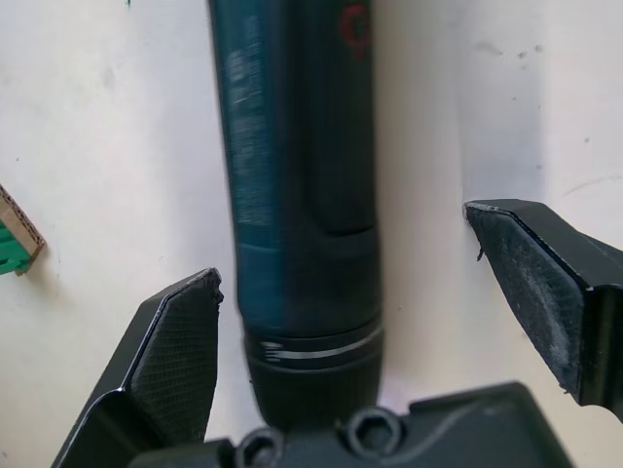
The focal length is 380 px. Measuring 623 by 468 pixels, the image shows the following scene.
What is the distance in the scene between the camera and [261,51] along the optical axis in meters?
0.076

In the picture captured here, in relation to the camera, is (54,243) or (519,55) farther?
(54,243)

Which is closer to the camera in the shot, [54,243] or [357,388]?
[357,388]

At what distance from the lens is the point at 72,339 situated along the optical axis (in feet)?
0.487

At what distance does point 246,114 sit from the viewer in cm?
8.1

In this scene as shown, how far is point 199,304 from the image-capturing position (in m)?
0.095

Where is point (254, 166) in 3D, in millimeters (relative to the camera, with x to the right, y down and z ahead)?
(-13, -14, 83)

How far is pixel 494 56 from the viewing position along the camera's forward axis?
0.096 metres

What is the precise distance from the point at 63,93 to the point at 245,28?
0.278 feet

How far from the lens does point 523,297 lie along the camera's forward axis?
7.8 cm

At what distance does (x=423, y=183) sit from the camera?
107 mm

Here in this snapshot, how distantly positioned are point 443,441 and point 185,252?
9.9 cm

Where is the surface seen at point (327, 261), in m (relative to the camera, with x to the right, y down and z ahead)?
(0.003, 0.007, 0.087)

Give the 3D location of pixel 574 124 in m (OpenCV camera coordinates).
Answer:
(0.068, -0.028, 0.097)

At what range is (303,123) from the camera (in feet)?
0.258

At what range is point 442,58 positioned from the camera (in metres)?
0.098

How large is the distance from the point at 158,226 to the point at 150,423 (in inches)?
2.88

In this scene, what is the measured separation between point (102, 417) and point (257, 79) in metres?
0.068

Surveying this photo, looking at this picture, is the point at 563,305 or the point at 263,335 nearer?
the point at 563,305

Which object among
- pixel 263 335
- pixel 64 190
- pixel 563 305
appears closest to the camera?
pixel 563 305

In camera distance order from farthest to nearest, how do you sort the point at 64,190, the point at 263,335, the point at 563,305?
the point at 64,190, the point at 263,335, the point at 563,305

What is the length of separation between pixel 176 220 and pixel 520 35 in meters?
0.110

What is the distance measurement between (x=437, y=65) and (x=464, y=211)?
40 millimetres
